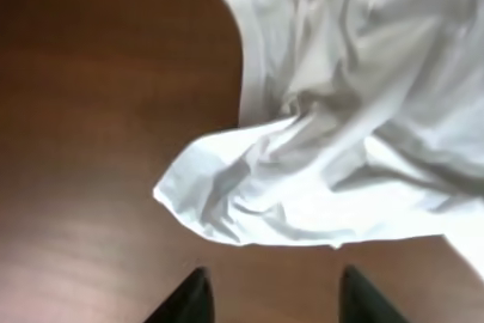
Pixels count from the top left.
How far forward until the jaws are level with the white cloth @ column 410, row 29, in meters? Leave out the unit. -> 0.28
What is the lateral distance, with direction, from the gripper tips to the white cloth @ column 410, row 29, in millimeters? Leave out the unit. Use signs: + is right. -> 115
